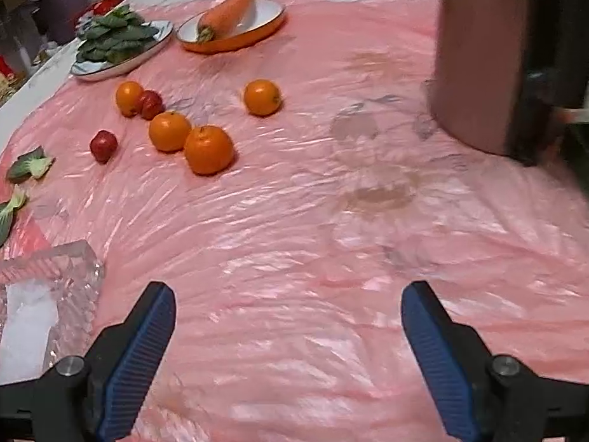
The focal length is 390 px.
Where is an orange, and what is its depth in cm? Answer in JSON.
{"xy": [209, 151], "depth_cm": 32.5}
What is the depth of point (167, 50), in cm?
56.0
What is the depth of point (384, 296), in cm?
21.6
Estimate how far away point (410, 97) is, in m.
0.375
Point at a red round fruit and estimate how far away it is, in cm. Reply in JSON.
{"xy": [103, 145], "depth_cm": 37.5}
